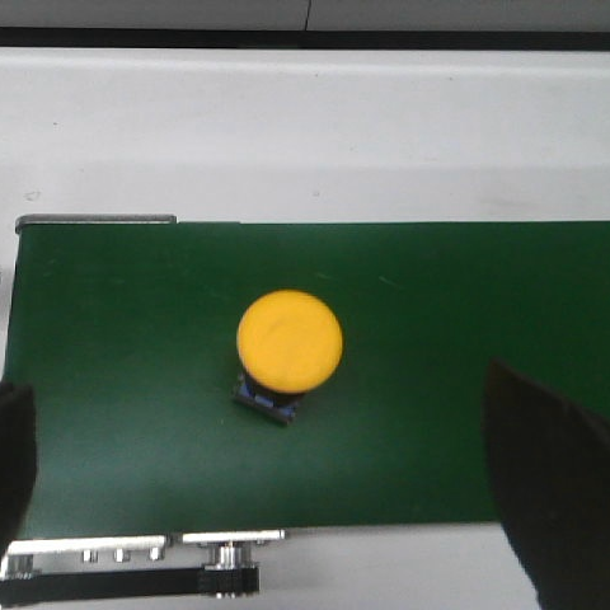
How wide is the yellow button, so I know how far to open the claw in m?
0.040 meters
